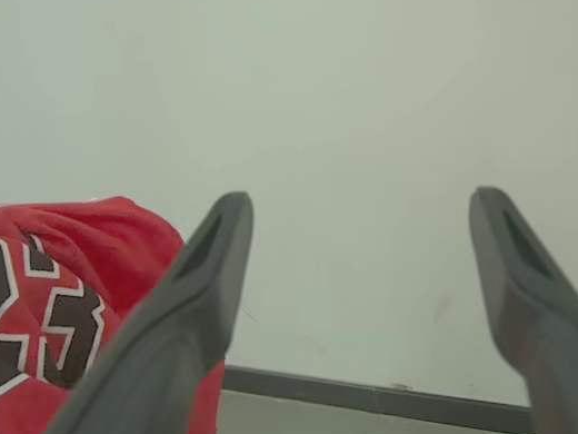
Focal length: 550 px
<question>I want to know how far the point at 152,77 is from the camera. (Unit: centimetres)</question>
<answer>Roughly 53.8 cm.</answer>
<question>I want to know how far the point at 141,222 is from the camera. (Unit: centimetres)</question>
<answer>Roughly 28.8 cm.</answer>
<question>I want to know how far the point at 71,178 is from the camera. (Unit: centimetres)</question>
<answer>Roughly 67.5 cm.</answer>
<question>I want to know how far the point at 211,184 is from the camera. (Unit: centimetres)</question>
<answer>Roughly 58.3 cm.</answer>
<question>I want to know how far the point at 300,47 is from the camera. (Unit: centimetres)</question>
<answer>Roughly 45.3 cm.</answer>
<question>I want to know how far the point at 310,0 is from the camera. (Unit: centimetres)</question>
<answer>Roughly 42.7 cm.</answer>
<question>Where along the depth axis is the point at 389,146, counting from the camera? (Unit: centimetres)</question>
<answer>Roughly 46.9 cm.</answer>
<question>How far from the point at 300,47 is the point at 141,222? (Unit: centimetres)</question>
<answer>Roughly 23.4 cm.</answer>
